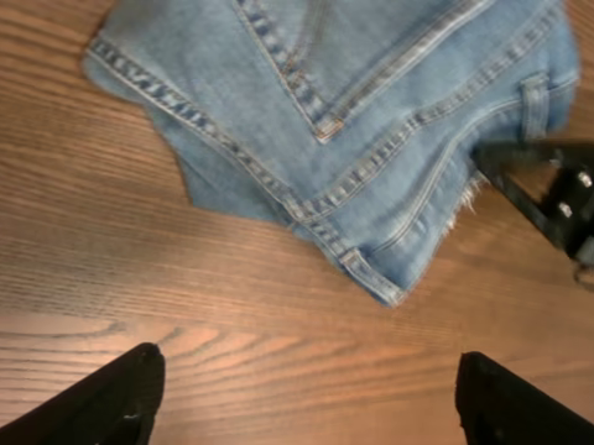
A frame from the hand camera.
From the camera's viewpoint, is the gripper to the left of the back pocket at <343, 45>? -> Yes
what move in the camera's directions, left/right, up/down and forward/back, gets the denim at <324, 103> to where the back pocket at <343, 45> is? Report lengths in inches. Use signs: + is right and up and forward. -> (0.5, 1.5, 0.1)
